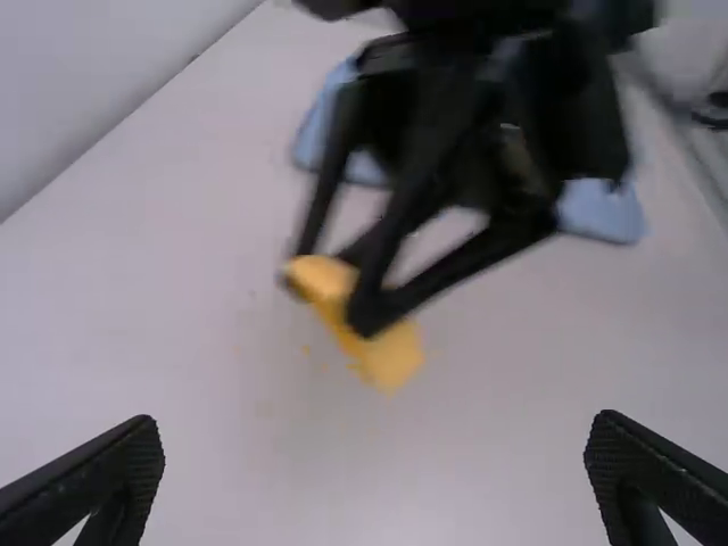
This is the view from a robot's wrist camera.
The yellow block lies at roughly 0.146 metres from the camera.
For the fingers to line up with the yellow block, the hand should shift 0.004 metres to the right.
